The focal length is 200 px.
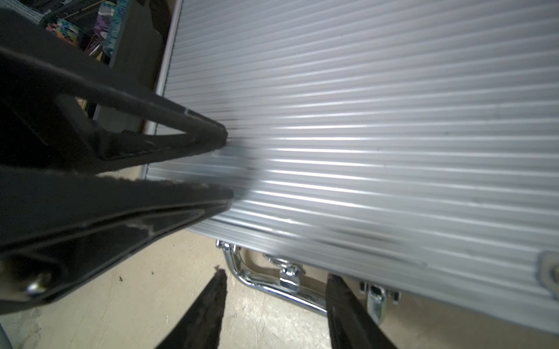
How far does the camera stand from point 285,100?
106 mm

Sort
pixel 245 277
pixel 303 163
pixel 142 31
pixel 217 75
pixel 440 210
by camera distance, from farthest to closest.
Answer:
pixel 142 31 > pixel 245 277 > pixel 217 75 > pixel 303 163 > pixel 440 210

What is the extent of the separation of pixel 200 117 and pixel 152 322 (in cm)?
20.6

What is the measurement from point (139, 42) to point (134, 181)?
23.5 cm

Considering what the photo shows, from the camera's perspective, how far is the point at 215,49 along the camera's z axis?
0.14 meters

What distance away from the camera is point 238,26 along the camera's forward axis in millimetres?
130

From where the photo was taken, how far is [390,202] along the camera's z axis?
0.259ft

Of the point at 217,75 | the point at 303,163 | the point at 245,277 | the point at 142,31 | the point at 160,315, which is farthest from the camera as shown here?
the point at 142,31

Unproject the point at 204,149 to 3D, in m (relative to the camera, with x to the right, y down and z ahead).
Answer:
(-0.042, -0.013, 0.114)

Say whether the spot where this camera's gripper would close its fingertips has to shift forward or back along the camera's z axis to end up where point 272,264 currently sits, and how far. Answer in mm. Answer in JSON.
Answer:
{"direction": "forward", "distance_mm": 58}

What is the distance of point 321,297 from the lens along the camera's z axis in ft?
0.44

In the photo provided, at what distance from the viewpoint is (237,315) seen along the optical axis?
0.517 feet

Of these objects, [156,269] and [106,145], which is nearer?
[106,145]

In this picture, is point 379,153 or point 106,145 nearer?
point 379,153

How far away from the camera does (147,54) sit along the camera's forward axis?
23.5 centimetres

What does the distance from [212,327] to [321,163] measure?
79 mm

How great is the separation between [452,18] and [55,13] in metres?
0.54

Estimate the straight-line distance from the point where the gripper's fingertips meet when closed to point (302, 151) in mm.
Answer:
62

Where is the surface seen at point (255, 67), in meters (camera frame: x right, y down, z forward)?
(-0.012, -0.059, 0.118)

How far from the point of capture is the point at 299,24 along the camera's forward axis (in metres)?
0.11

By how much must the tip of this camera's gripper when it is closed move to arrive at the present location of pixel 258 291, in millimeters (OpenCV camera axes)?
(-14, 36, 59)

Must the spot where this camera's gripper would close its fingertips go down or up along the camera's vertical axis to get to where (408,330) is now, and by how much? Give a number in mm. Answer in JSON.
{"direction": "down", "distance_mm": 34}

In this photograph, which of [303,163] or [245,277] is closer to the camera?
[303,163]

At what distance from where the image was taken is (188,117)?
0.10m

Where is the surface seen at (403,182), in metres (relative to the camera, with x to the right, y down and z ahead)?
(0.051, 0.003, 0.078)

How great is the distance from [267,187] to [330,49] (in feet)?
0.24

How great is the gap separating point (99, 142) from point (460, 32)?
0.17 m
